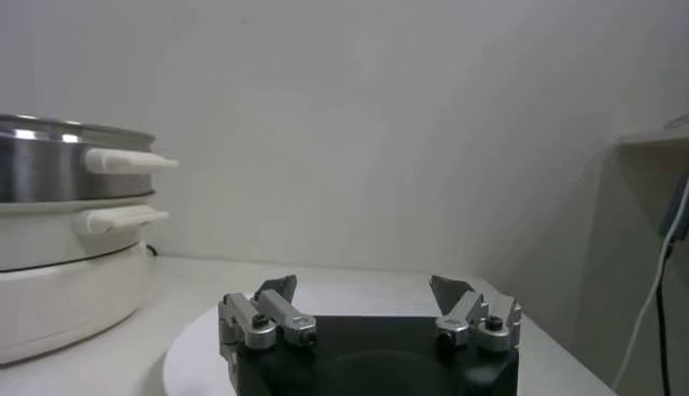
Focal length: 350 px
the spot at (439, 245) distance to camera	70.1 cm
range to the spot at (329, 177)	68.5 cm
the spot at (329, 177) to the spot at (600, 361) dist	68.4 cm
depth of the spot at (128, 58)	67.1 cm
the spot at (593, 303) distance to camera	71.5 cm
